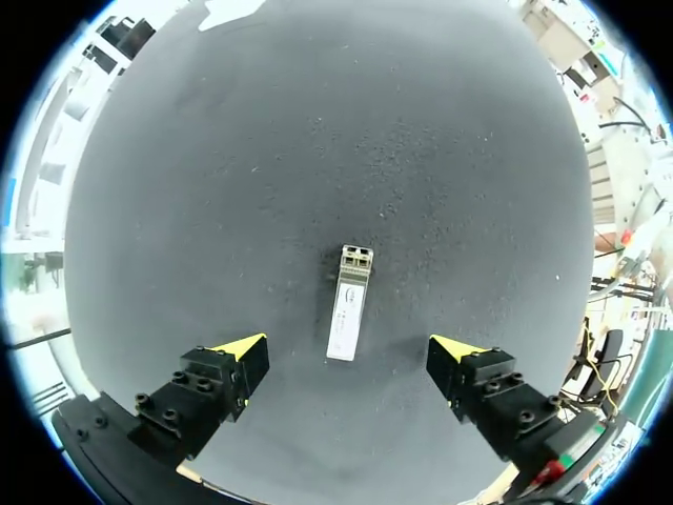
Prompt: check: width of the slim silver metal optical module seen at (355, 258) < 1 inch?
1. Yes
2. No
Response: 1.

